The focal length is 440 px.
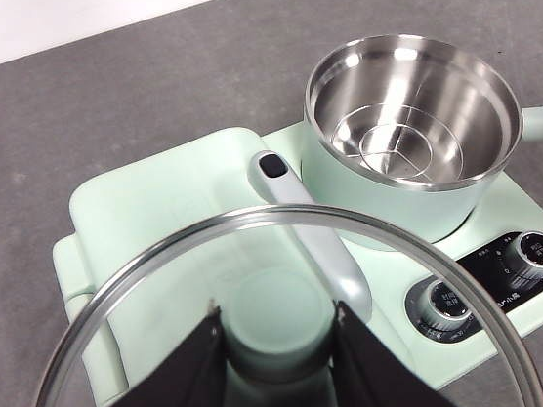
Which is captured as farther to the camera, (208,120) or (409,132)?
(208,120)

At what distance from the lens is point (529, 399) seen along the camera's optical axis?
13.5cm

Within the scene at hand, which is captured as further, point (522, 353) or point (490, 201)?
point (490, 201)

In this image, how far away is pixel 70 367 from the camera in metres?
0.152

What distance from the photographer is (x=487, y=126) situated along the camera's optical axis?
1.128 feet

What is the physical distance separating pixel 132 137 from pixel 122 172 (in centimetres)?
15.1

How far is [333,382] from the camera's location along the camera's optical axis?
0.342ft

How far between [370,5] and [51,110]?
1.486 ft

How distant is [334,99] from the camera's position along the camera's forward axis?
0.360 m

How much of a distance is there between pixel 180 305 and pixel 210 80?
34.0cm

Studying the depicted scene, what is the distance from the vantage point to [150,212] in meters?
0.338

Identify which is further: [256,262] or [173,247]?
[256,262]

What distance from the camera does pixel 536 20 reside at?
0.622m

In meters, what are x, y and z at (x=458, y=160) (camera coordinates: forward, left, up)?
(0.364, -0.154, 0.035)

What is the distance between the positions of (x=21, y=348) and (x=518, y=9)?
2.424 ft

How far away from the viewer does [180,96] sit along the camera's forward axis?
537 millimetres

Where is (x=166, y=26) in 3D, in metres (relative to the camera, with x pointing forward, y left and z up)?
(0.616, 0.143, 0.241)
